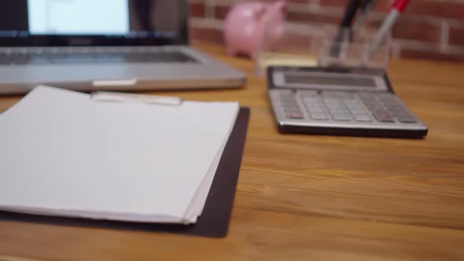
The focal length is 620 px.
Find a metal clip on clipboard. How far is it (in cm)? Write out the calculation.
Position in the image: (136, 98)
Endpoints: (90, 96), (182, 101)
Size in the image = √((182 − 90)² + (101 − 96)²) = 92 px
True size ≈ 9.3 cm
Depth = focal length × true size ÷ size in the image = 620 × 9.3 ÷ 92 = 62.7 cm
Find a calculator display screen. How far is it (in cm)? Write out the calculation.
Position in the image: (331, 80)
Endpoints: (285, 79), (375, 82)
Size in the image = √((375 − 285)² + (82 − 79)²) = 90 px
True size ≈ 10.1 cm
Depth = focal length × true size ÷ size in the image = 620 × 10.1 ÷ 90 = 69.6 cm
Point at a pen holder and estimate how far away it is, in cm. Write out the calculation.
Position in the image: (319, 48)
Endpoints: (259, 46), (388, 48)
Size in the image = √((388 − 259)² + (48 − 46)²) = 129 px
True size ≈ 17.0 cm
Depth = focal length × true size ÷ size in the image = 620 × 17.0 ÷ 129 = 81.7 cm
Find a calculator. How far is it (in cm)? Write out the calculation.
Position in the image: (340, 102)
Endpoints: (269, 90), (426, 126)
Size in the image = √((426 − 269)² + (126 − 90)²) = 161 px
True size ≈ 16.6 cm
Depth = focal length × true size ÷ size in the image = 620 × 16.6 ÷ 161 = 63.9 cm
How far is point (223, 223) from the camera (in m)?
0.47
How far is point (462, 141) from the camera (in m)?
0.60
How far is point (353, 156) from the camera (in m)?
0.56
